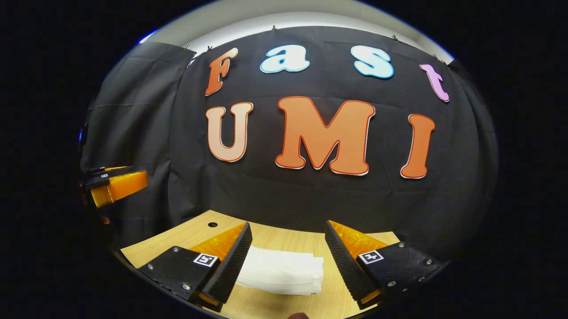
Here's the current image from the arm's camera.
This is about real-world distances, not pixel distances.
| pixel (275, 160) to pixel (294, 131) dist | 14.3 centimetres. |
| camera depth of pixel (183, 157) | 65.4 centimetres. |
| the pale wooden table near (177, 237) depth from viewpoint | 44.3 centimetres. |
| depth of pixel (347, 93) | 43.5 centimetres. |
